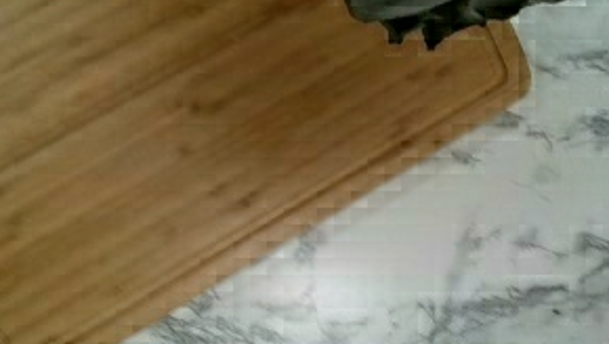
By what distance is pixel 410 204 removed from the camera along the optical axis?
0.439m

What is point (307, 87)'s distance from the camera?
43.1 cm

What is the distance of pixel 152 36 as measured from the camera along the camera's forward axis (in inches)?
17.11

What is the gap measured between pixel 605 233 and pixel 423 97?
0.156 metres

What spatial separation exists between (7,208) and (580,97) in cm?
39.2

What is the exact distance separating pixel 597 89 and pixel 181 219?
0.984 feet

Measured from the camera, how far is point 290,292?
43.0 cm

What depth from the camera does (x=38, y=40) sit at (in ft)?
1.418

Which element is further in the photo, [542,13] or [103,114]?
[542,13]

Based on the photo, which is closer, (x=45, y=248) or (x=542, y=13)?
(x=45, y=248)

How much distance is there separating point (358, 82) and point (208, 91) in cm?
10.0

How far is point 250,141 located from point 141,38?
10.2 cm

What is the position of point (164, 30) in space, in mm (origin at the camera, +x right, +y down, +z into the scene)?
(-94, -96, 435)

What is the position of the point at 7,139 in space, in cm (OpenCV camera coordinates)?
(-19.3, -2.1, 42.2)

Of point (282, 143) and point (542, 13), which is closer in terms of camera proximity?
point (282, 143)

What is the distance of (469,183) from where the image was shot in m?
0.443

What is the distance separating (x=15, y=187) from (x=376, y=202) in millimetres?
236

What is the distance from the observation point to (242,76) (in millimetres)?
432

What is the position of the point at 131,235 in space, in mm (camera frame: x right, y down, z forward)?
(-111, 41, 416)

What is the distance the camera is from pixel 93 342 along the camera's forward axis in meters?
0.411

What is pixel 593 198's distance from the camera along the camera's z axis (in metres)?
0.446
